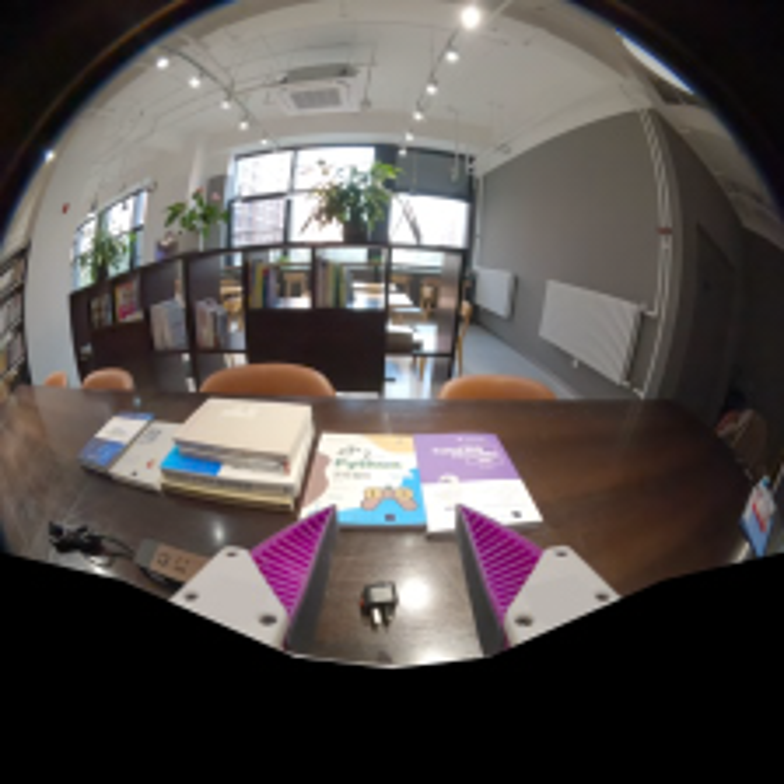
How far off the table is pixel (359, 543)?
0.0cm
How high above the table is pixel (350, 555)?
0.0cm
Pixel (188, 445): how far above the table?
7.7cm
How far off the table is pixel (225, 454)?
7.0cm
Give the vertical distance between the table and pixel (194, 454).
5.9cm
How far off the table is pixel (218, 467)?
5.2cm
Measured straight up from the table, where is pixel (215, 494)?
1.7cm
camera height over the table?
37.3cm
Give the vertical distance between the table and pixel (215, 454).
6.7cm
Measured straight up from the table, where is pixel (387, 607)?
2.3cm
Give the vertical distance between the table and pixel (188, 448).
7.0cm
